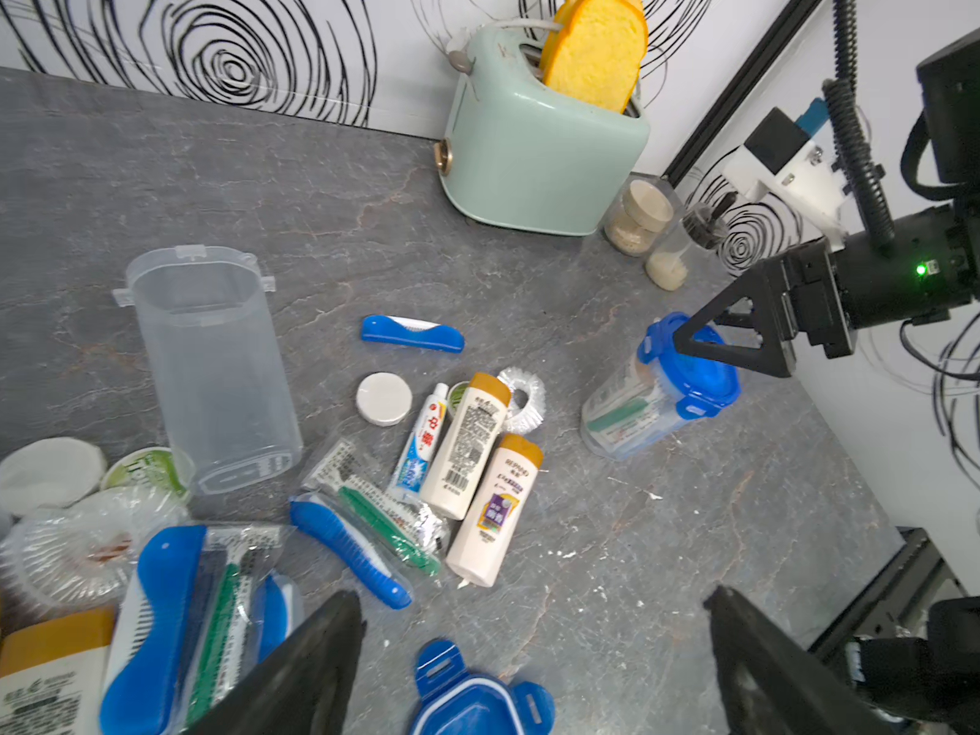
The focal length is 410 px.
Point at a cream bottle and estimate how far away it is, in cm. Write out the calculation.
Location: (485, 531)
Edge pixels: (466, 579), (524, 439)
Size in pixels = √((524 − 466)² + (579 − 439)²) = 152 px
Real size ≈ 11.8 cm
Distance from the camera = focal length × real size ÷ size in pixels = 410 × 11.8 ÷ 152 = 31.8 cm
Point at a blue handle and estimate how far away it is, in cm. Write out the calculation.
Location: (440, 338)
Edge pixels: (362, 326), (464, 340)
Size in pixels = √((464 − 362)² + (340 − 326)²) = 103 px
Real size ≈ 9.7 cm
Distance from the camera = focal length × real size ÷ size in pixels = 410 × 9.7 ÷ 103 = 38.6 cm
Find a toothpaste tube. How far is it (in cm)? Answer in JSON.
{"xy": [420, 448], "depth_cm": 34.6}
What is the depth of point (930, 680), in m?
0.37
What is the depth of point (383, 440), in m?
0.35
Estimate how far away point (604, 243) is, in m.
0.63
